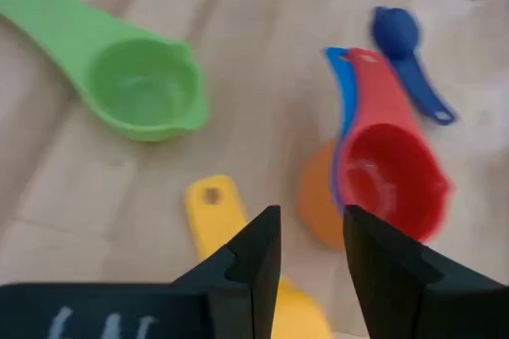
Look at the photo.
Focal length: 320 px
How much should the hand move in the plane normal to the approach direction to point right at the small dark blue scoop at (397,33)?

Move the gripper 9.7 cm right and 6.4 cm up.

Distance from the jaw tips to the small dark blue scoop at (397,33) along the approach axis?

Approximately 21.9 cm.

